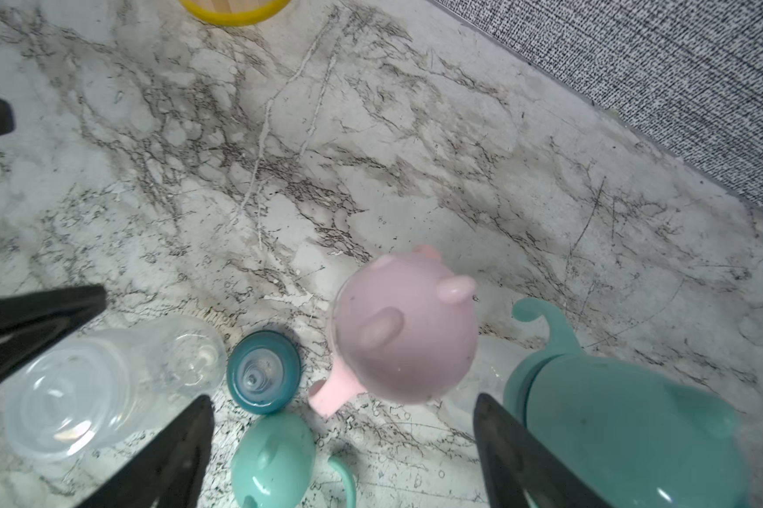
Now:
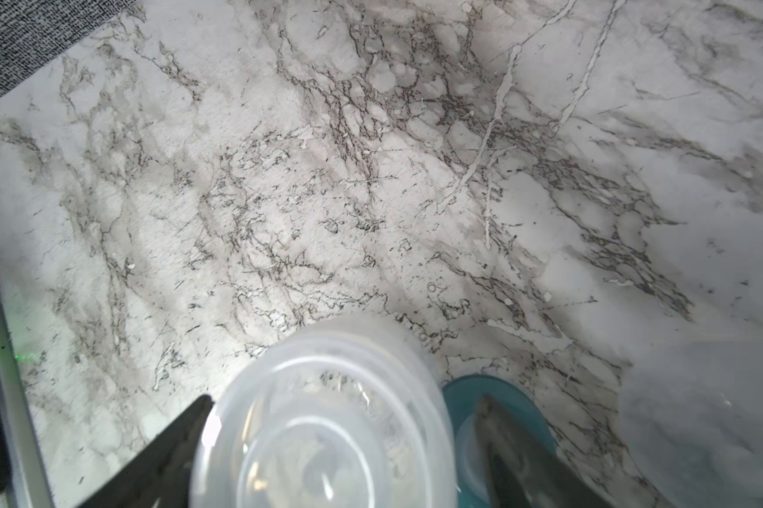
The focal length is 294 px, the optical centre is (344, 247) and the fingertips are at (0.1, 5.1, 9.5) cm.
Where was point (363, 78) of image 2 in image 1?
[160, 135]
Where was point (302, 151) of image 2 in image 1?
[117, 203]
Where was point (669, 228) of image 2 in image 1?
[360, 214]
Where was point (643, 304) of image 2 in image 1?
[348, 262]
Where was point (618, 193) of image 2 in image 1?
[334, 197]
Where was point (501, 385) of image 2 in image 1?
[271, 333]
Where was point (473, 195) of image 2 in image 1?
[249, 215]
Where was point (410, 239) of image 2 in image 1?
[209, 255]
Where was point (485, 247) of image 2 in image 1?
[259, 249]
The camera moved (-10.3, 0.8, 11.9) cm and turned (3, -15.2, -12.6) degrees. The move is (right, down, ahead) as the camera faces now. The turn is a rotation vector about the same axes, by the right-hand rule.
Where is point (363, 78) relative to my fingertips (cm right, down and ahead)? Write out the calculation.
Same point in image 1: (160, 135)
Lens distortion: small
Without the rotation = (160, 135) rotated by (-3, 15.2, 12.6) degrees = (279, 138)
Disparity in x = 279 − 363 = -84 px
Pixels from centre = 279 − 344 = -65 px
Depth = (focal length × move right − pixels from centre × move ahead) ÷ disparity = (294 × (-10.3) − (-65) × 11.9) ÷ (-84) = (-3028.2 − (-773.5)) ÷ (-84) = -2254.7 ÷ (-84) = 26.8 cm
Right of the camera ≈ 1.7 cm
Down from the camera ≈ -14.3 cm
Offset = (right, down, depth) − fingertips = (1.7, -14.3, 26.8) − (0.1, 5.1, 9.5) = (1.6, -19.4, 17.3) cm
If I closed now, would that point be between the fingertips? no
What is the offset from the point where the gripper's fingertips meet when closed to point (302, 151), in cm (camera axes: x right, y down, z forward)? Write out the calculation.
Same point in image 1: (117, 203)
Lens distortion: small
Without the rotation = (117, 203) rotated by (-3, 15.2, 12.6) degrees = (234, 190)
Disparity in x = 234 − 302 = -68 px
Pixels from centre = 234 − 344 = -110 px
Depth = (focal length × move right − pixels from centre × move ahead) ÷ disparity = (294 × (-10.3) − (-110) × 11.9) ÷ (-68) = (-3028.2 − (-1309)) ÷ (-68) = -1719.2 ÷ (-68) = 25.3 cm
Right of the camera ≈ -3.6 cm
Down from the camera ≈ -7.7 cm
Offset = (right, down, depth) − fingertips = (-3.6, -7.7, 25.3) − (0.1, 5.1, 9.5) = (-3.7, -12.8, 15.8) cm
If I closed now, would that point be between the fingertips? no
